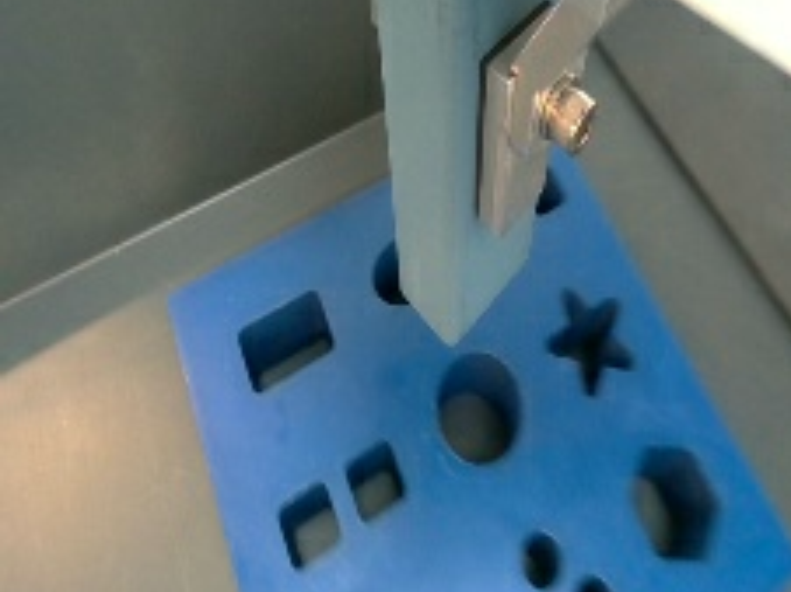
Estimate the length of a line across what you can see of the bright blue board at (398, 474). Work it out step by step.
Real span ≈ 23.4 cm
Edge pixels: (225, 518), (704, 398)
Apparent span = √((704 - 225)² + (518 - 398)²) = 494 px
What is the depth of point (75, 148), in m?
0.300
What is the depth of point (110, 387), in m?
0.307
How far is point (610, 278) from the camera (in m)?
0.298
